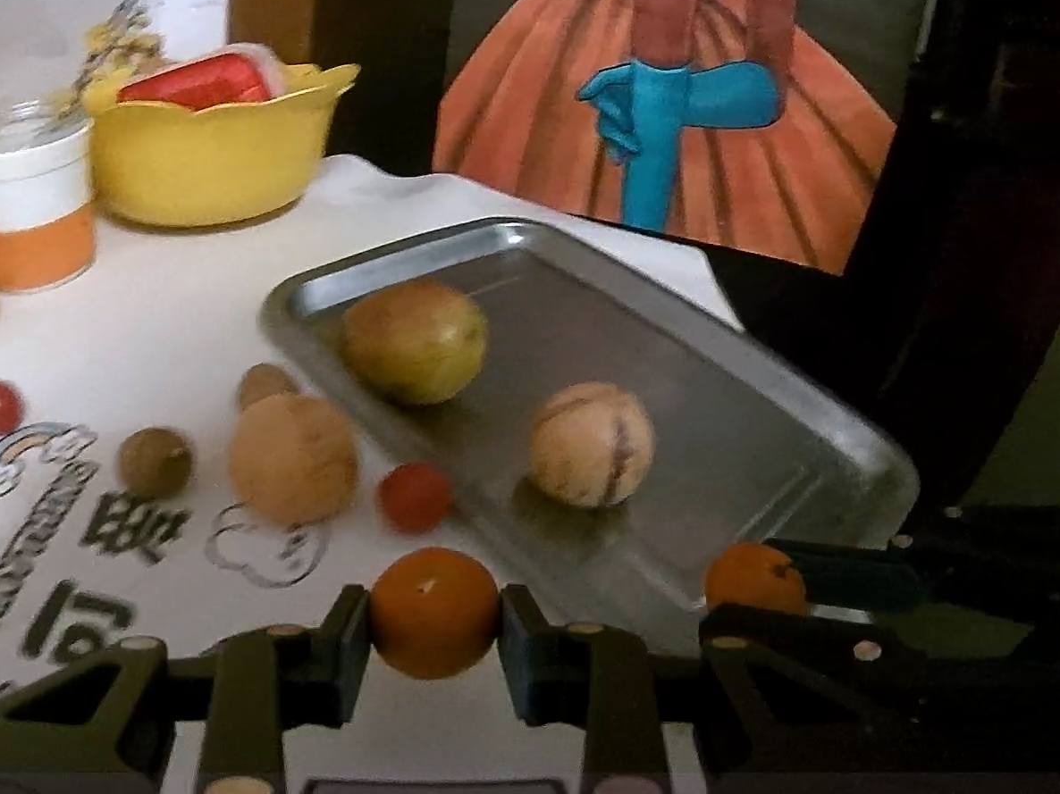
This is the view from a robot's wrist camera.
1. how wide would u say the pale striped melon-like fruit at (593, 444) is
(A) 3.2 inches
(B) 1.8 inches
(B)
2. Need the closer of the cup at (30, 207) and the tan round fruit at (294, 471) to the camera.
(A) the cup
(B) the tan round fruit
(B)
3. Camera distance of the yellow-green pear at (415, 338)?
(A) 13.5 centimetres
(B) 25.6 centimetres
(B)
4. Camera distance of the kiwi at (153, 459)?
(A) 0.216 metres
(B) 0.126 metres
(A)
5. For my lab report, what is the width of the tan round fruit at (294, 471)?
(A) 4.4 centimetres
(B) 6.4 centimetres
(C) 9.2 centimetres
(A)
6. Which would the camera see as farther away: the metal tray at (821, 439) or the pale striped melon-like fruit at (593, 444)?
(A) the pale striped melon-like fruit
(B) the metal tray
(B)
